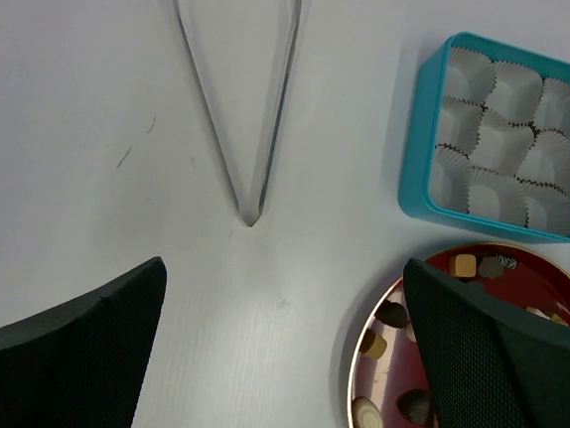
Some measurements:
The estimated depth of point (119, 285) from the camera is 11.5cm.
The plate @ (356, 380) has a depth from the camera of 38.2cm.
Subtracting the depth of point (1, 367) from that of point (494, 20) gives 39.0cm.
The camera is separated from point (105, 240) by 36.7cm.
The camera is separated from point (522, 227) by 36.9cm.
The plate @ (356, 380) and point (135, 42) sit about 40.2cm from each other.
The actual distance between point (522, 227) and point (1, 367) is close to 41.2cm.
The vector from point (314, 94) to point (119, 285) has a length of 34.1cm.
